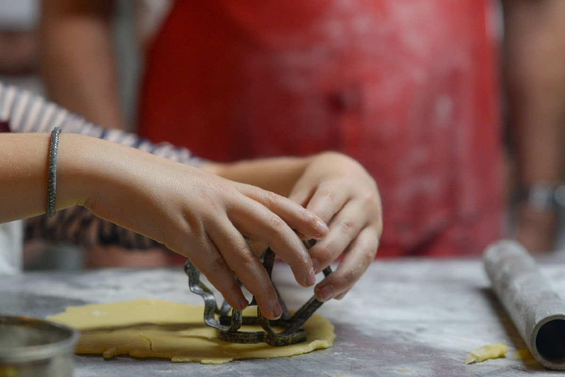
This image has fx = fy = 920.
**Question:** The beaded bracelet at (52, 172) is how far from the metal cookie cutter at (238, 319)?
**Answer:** 14.5 centimetres

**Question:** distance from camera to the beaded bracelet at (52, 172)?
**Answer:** 52.6 centimetres

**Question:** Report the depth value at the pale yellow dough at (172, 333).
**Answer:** 59.3 centimetres

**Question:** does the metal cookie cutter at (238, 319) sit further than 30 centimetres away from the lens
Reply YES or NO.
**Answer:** YES

